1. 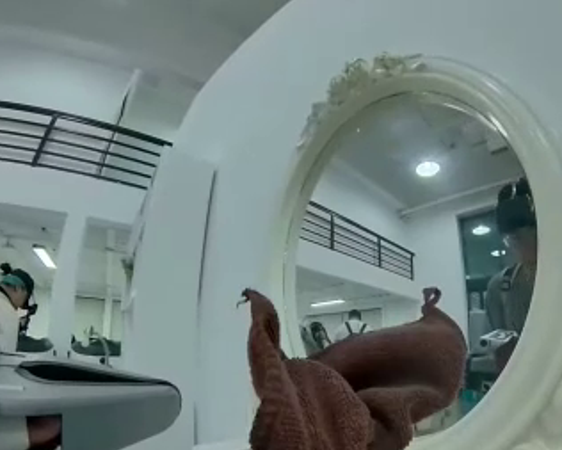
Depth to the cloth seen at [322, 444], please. Depth: 0.072 m.
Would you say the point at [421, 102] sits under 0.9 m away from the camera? yes
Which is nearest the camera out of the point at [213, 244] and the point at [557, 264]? Closer: the point at [557, 264]
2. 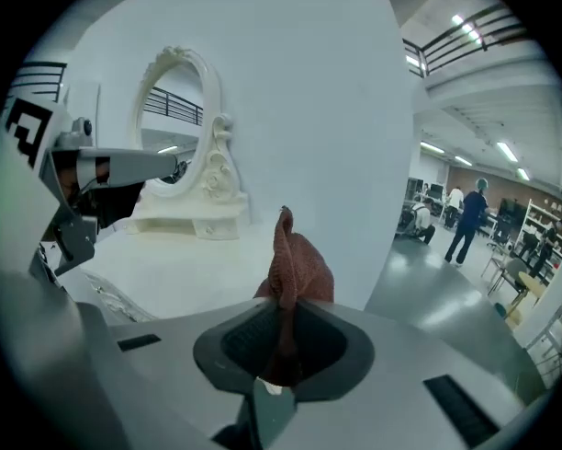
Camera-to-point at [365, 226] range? Somewhere near 0.496 m.
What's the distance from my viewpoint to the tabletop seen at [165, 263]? It's about 0.346 m away.
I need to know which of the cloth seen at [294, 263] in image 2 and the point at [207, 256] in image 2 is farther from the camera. The point at [207, 256] in image 2 sits farther back.
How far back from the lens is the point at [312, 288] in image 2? Roughly 0.100 m.
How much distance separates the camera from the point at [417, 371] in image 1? I'd say 0.101 m.
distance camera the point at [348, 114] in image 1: 0.558 m from the camera.
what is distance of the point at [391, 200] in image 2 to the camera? That's 0.438 m.
